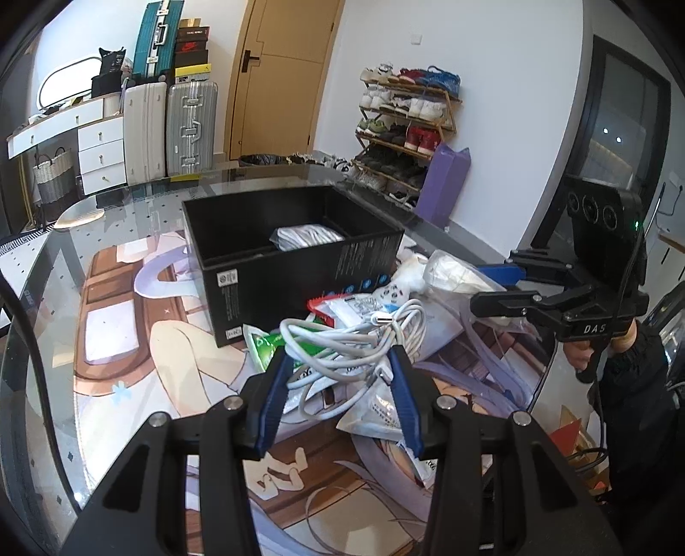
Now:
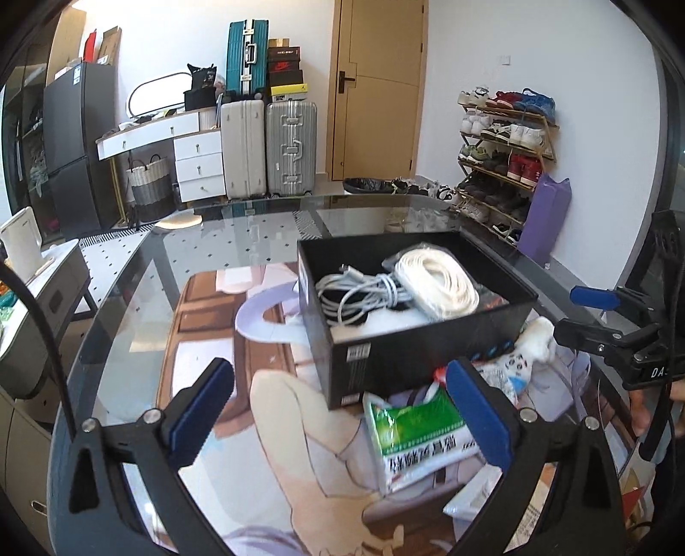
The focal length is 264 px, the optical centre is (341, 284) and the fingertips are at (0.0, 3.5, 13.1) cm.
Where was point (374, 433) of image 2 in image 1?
[256, 358]
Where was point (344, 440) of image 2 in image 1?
[233, 371]
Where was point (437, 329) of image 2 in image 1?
[297, 256]
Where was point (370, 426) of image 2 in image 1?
[252, 353]
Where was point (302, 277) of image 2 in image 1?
[186, 234]
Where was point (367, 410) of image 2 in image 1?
[248, 340]
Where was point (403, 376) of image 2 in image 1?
[278, 307]
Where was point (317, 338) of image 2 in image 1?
[201, 285]
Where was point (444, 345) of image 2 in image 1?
[310, 274]
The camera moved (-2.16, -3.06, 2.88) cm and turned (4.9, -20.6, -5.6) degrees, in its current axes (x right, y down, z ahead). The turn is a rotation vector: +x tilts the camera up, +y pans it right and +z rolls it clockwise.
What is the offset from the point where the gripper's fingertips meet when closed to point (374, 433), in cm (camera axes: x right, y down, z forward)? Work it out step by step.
In image 1: (256, 358)
Lens distortion: too large to triangulate
Estimated depth ≈ 14.7 cm
Right of the camera ≈ 2.1 cm
Down from the camera ≈ 9.5 cm
From the fingertips = (right, down, depth) − fingertips = (2.1, 9.5, 14.7) − (0.0, 3.5, 13.1) = (2.1, 6.0, 1.6) cm
Would the fingertips close on that exact spot? no
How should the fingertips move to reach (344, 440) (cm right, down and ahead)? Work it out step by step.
In image 1: (233, 371)
Lens distortion: too large to triangulate
Estimated depth ≈ 15.2 cm
Right of the camera ≈ 0.2 cm
Down from the camera ≈ 10.3 cm
From the fingertips = (right, down, depth) − fingertips = (0.2, 10.3, 15.2) − (0.0, 3.5, 13.1) = (0.2, 6.8, 2.1) cm
Would the fingertips close on that exact spot? no
